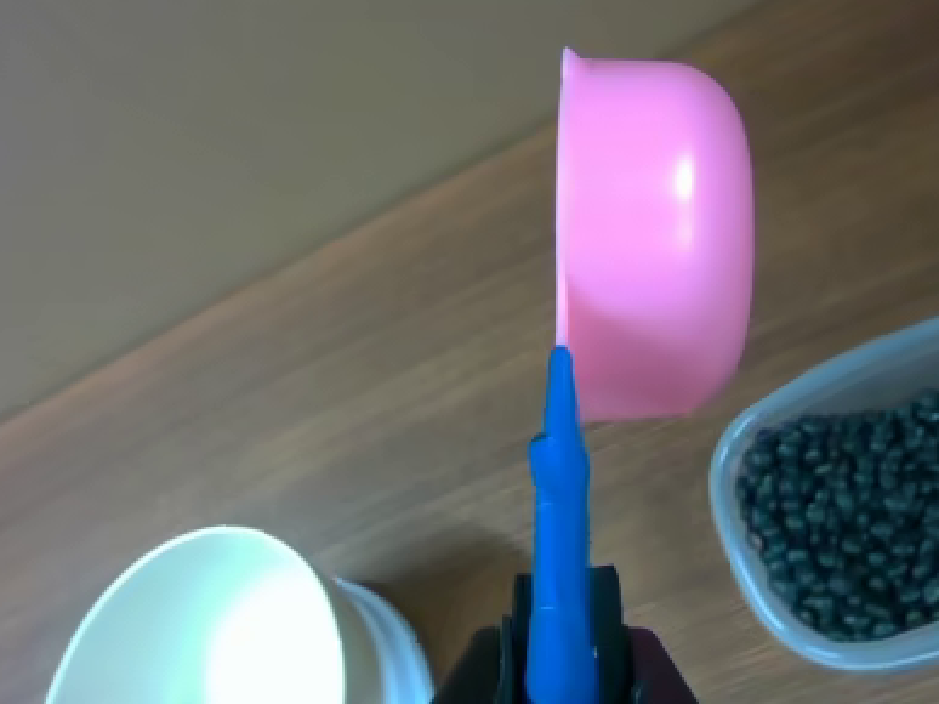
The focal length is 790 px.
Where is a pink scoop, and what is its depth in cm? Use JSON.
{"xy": [653, 205], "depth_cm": 12.8}
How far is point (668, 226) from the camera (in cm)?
12.9
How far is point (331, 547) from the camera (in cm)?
47.2
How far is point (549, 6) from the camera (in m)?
0.486
